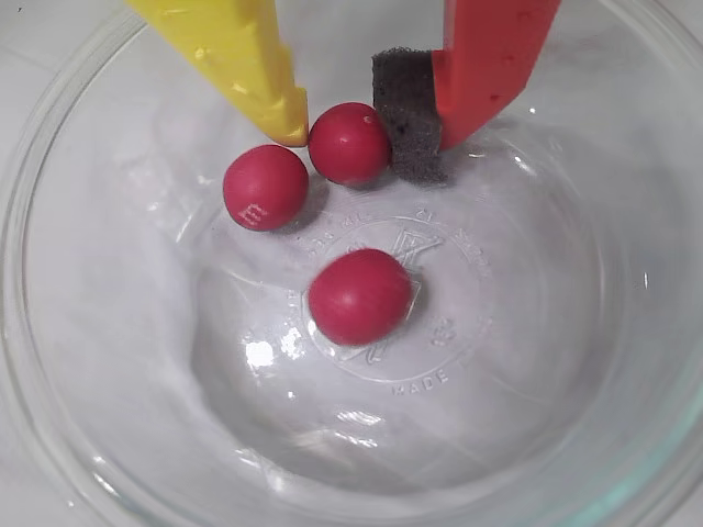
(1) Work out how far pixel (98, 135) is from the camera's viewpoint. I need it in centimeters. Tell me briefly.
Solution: It's roughly 11.8 centimeters from the lens.
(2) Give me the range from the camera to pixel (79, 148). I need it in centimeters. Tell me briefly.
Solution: I'd estimate 11.8 centimeters.
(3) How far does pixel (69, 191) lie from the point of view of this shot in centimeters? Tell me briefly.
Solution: 11.7 centimeters.
